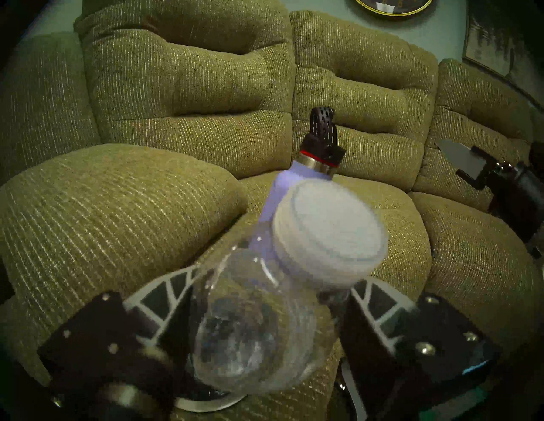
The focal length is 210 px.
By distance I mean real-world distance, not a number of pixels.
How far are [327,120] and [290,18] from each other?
2.857ft

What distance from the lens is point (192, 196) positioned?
0.249 m

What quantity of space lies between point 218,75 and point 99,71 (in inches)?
12.25

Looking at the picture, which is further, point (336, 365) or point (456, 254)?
point (456, 254)

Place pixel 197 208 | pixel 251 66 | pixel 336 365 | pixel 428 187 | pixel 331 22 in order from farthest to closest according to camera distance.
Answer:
1. pixel 428 187
2. pixel 331 22
3. pixel 251 66
4. pixel 197 208
5. pixel 336 365

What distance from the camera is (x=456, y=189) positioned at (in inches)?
31.59

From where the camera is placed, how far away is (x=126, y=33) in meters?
0.370

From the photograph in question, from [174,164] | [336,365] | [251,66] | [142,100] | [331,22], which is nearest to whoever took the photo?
[336,365]

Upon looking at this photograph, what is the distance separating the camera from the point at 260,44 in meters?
0.646

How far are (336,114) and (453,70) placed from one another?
0.629 metres

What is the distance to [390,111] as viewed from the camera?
31.39 inches

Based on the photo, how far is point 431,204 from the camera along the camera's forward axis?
28.07 inches

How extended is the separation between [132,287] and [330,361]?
0.195 metres

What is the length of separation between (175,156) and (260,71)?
1.627 ft

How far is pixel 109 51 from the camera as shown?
0.368m

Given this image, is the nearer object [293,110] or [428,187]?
[293,110]

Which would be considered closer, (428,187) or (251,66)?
(251,66)

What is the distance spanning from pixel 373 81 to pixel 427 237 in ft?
2.258

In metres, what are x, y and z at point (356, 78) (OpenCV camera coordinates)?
(0.366, -0.555, 0.810)

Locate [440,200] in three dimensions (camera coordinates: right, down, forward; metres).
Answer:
(0.705, -0.038, 0.772)

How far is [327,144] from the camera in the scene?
20.5cm

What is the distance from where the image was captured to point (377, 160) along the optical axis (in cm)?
82.3

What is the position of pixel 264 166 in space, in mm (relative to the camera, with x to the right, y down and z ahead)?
(-21, -152, 728)
